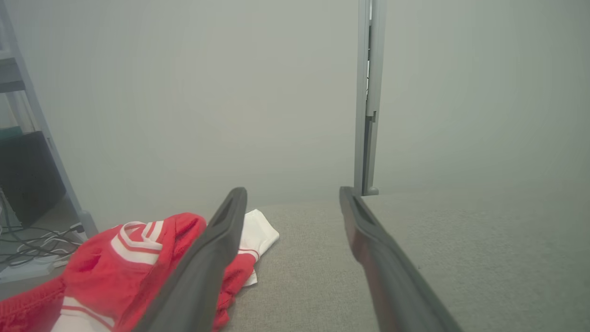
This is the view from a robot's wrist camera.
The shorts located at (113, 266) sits 18.0 centimetres from the camera.
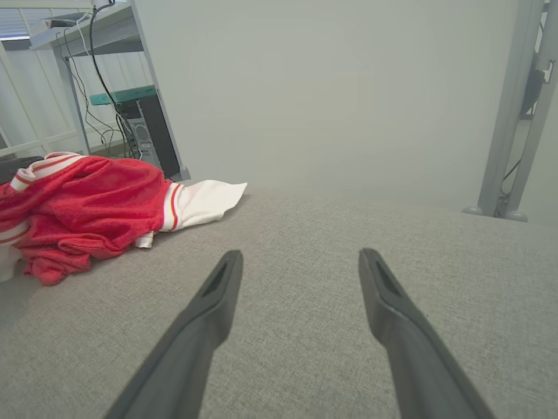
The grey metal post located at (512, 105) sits 46.1 centimetres from the camera.
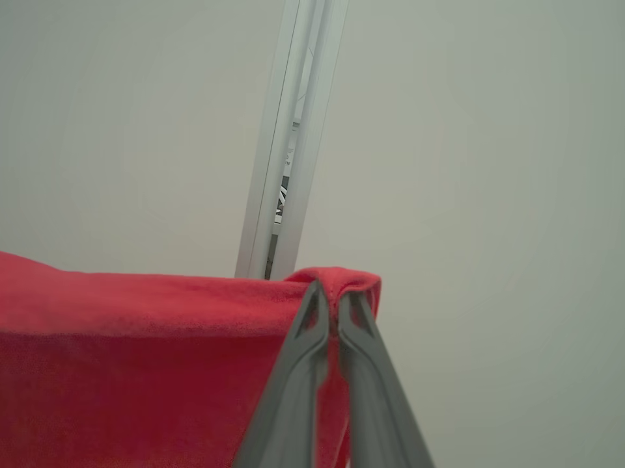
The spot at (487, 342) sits 35.3 centimetres from the camera.
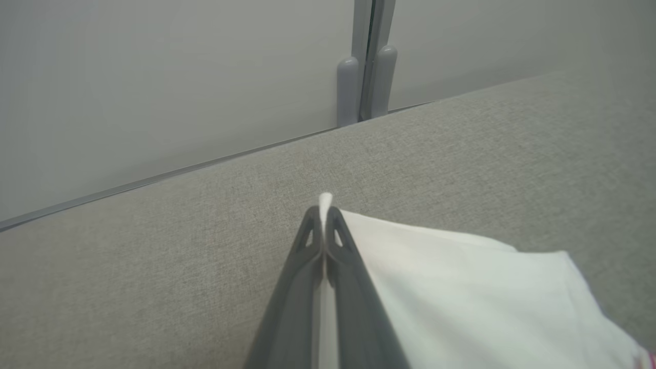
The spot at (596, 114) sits 19.2 centimetres from the camera.
